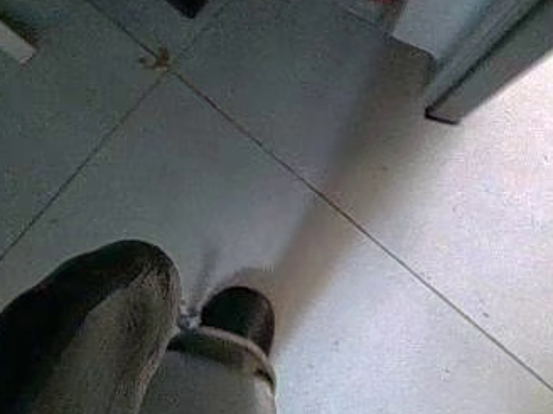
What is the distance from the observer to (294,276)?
2.116 ft

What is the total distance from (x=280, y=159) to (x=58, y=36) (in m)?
0.234

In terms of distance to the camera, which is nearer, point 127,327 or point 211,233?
point 127,327

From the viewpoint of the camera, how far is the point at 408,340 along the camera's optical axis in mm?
642

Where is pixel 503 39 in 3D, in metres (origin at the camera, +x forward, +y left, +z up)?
(0.392, -0.134, 0.099)

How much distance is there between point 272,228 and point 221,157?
82 mm

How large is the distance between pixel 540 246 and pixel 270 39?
32.8 centimetres

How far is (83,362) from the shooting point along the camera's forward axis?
0.239ft

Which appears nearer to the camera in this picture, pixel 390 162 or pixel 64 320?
pixel 64 320

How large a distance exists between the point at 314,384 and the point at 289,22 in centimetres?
34.4

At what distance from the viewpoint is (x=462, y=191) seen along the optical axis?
0.649m

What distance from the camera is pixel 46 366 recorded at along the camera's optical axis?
0.068 meters

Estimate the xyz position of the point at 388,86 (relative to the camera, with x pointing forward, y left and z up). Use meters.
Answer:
(0.651, -0.109, 0.116)

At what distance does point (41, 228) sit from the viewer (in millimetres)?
645

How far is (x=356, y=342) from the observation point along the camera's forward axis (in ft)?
2.108

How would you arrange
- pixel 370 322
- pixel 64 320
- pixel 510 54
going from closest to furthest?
pixel 64 320
pixel 510 54
pixel 370 322

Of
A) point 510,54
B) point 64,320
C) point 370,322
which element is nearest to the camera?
point 64,320

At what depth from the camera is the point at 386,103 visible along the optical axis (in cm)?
65.0

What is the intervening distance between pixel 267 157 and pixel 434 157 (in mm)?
160

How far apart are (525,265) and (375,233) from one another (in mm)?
150

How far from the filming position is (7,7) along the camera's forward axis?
614 mm

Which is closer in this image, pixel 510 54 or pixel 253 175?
pixel 510 54

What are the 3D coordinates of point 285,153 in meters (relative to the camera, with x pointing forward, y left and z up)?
(0.649, -0.010, 0.050)
